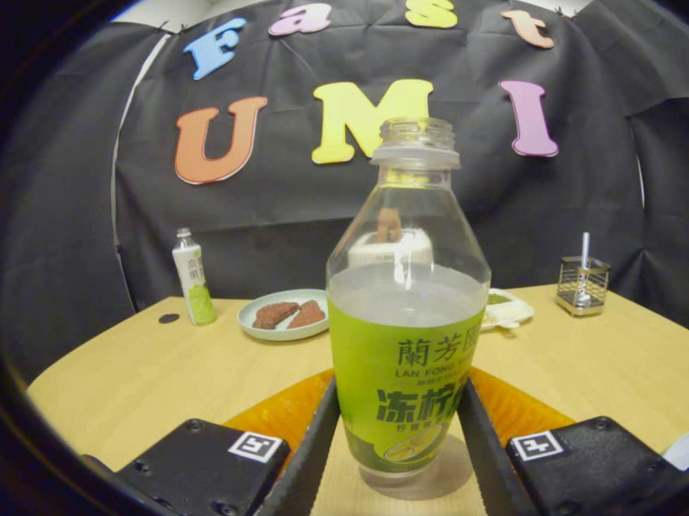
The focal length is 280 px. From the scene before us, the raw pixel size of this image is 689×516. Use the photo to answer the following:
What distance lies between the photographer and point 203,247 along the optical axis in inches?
28.16

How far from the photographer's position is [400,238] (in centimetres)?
8.8

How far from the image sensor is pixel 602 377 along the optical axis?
7.08 inches

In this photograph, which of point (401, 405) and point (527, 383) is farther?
point (527, 383)

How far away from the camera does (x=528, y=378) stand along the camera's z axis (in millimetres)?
233

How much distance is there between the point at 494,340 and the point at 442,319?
335 mm

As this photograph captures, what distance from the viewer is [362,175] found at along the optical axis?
0.66 metres

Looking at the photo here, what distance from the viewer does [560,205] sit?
587 millimetres

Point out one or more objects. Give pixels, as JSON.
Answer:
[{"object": "tabletop", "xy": [142, 377]}]

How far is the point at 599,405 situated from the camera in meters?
0.14

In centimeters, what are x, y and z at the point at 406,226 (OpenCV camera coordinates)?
(2.0, -1.2, 8.9)

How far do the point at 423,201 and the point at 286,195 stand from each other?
2.087 feet

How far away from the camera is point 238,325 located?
500 millimetres

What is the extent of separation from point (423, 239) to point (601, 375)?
0.32 m

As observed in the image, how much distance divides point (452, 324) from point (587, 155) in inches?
35.14

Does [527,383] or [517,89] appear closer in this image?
[527,383]

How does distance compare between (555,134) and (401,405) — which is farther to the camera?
(555,134)

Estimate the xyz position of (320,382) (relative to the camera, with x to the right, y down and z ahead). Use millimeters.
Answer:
(-15, 70, 126)
